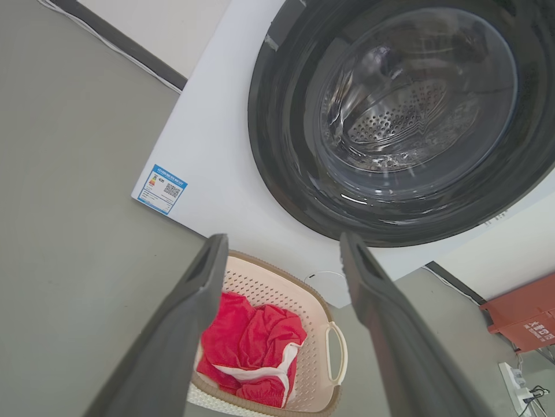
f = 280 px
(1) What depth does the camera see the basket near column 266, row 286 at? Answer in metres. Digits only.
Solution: 0.518
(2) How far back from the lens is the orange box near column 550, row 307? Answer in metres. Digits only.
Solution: 1.109
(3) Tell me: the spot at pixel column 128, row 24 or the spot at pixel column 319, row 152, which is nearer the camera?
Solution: spot at pixel column 319, row 152
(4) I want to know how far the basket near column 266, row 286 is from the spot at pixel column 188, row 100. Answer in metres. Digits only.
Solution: 0.342
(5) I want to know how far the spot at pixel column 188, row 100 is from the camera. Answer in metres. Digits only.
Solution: 0.431
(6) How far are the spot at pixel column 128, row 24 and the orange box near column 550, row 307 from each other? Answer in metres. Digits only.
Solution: 1.878
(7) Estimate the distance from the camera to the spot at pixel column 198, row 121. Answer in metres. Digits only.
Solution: 0.449
